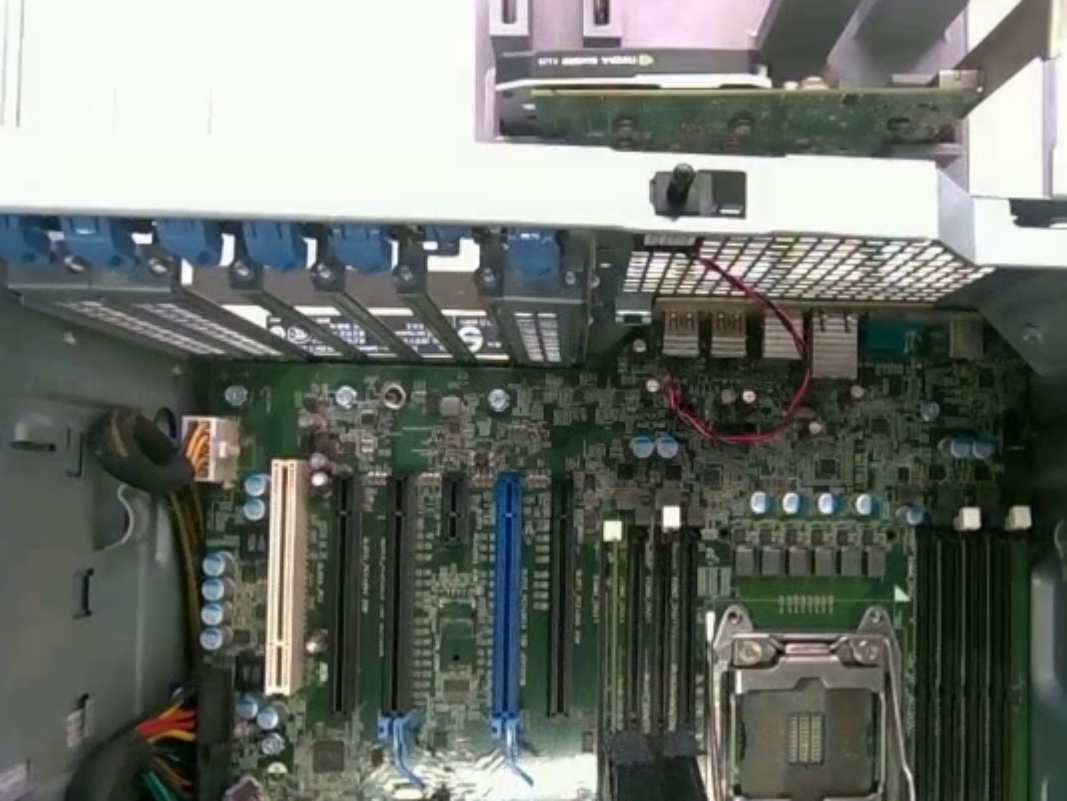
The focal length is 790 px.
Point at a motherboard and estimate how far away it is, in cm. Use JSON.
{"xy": [488, 572], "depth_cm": 30.6}
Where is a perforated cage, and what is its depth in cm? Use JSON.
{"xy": [790, 268], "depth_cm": 24.1}
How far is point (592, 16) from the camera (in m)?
0.303
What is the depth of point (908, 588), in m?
0.314
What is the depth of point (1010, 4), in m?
0.342
